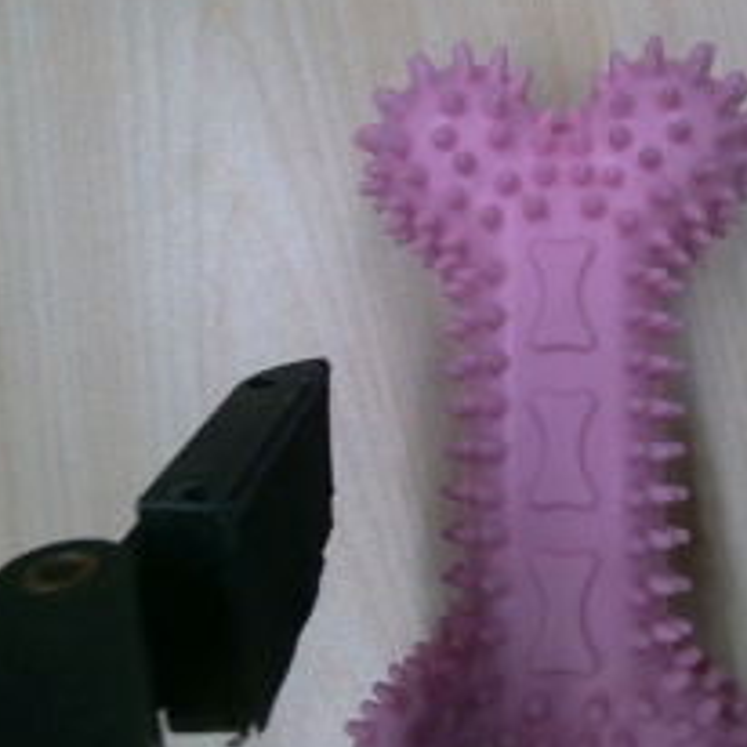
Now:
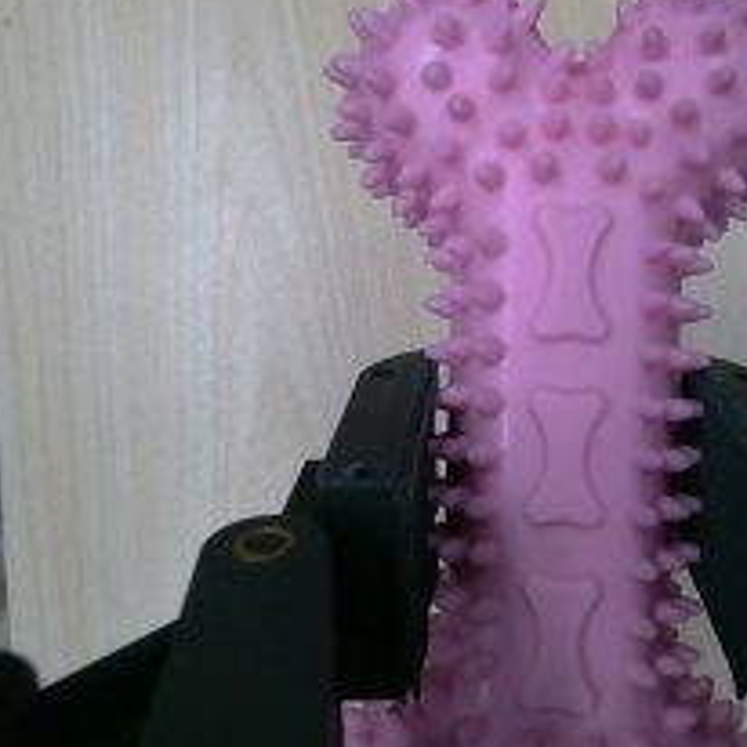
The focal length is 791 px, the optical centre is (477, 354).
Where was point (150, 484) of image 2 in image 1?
hidden
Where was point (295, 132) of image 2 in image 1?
[293, 99]
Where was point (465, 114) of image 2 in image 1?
moved
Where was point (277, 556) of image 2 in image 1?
on the gripper
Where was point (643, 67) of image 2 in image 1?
moved
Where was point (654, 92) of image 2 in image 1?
moved
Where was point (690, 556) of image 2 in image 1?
on the gripper
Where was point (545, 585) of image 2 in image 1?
moved
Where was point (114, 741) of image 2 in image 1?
on the gripper
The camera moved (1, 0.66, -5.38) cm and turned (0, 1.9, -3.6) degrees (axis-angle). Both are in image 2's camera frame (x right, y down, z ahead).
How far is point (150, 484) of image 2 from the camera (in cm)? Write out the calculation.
Match in image 1: hidden, so can't triangulate
Depth: about 18.6 cm
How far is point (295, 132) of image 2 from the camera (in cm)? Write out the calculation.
Match in image 1: (293, 99)
Lens distortion: small
Without the rotation = (293, 99) rotated by (0, -1.9, 3.6) degrees = (282, 85)
Disparity in y = 85 - 132 = -47 px
Pixels from centre = 85 - 354 = -269 px
Depth = (focal length * move down - pixels from centre * move ahead) / disparity = (791 * 0.66 - (-269) * (-5.38)) / (-47) = (522.06 - 1447.22) / (-47) = -925.16 / (-47) = 19.7 cm
